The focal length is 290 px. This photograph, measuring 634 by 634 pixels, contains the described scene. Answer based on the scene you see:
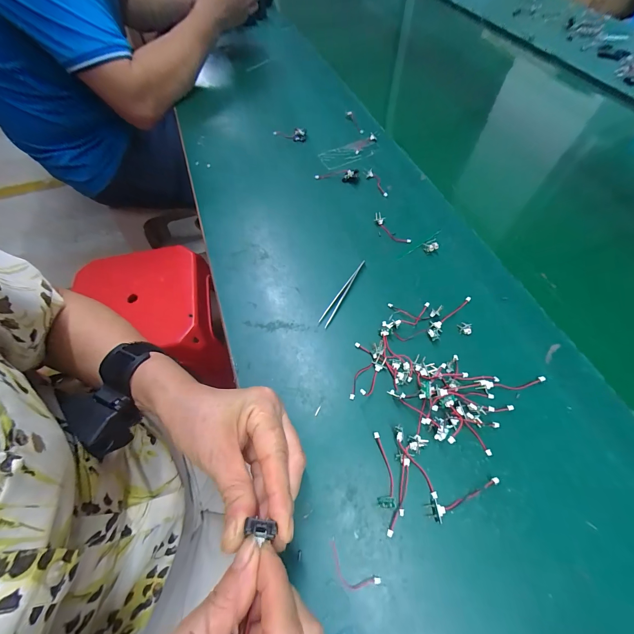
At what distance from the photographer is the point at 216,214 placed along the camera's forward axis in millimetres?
442

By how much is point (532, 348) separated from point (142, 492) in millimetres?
435

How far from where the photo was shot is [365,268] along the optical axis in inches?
14.28

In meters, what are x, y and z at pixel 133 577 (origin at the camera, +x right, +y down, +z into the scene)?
(-0.166, 0.236, 0.262)

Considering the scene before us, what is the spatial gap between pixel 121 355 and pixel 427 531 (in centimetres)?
30.2

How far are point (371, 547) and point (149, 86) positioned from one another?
2.792ft

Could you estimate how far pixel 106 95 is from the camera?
0.589 m

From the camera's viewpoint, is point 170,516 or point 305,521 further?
point 170,516

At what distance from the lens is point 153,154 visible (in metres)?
0.725

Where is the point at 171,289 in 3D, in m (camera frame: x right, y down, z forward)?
(-0.356, -0.066, 0.705)

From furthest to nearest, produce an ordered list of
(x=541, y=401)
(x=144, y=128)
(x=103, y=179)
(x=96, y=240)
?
1. (x=96, y=240)
2. (x=103, y=179)
3. (x=144, y=128)
4. (x=541, y=401)

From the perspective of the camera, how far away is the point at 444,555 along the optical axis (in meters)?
0.226

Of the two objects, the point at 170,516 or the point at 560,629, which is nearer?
the point at 560,629

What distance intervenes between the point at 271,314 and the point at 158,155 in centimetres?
65.3

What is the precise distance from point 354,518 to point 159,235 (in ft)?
5.348

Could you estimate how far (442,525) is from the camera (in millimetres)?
234

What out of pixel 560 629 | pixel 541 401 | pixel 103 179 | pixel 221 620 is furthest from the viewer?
pixel 103 179

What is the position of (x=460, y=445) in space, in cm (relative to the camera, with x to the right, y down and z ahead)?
(13.1, 11.7, 26.3)

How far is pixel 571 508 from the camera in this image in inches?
9.47

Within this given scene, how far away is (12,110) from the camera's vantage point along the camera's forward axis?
69.0 centimetres

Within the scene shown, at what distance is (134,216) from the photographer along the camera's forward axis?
3.691ft

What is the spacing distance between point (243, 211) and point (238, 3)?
0.651m

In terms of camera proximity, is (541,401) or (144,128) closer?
(541,401)
